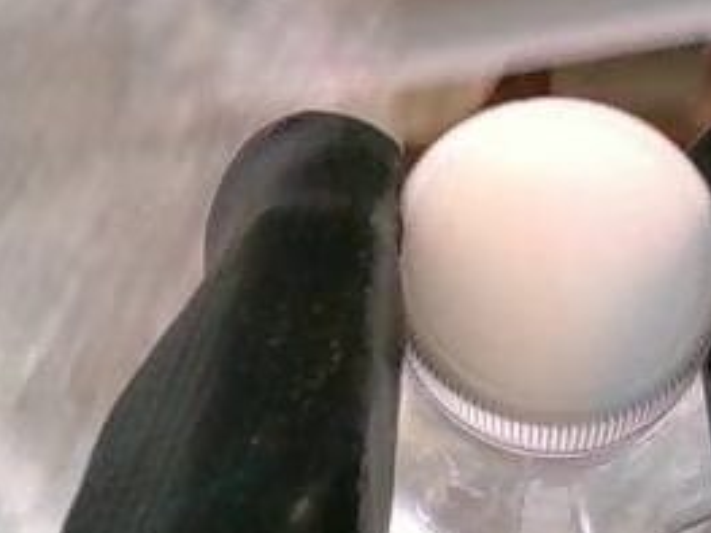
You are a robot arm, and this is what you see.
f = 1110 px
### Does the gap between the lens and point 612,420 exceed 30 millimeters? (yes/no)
yes

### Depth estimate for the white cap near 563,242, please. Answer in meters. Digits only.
0.088

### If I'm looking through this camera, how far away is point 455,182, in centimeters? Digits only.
9.2

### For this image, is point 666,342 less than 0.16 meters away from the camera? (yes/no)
yes

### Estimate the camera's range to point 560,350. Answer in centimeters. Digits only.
8.6

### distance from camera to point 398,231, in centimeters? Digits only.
9.0

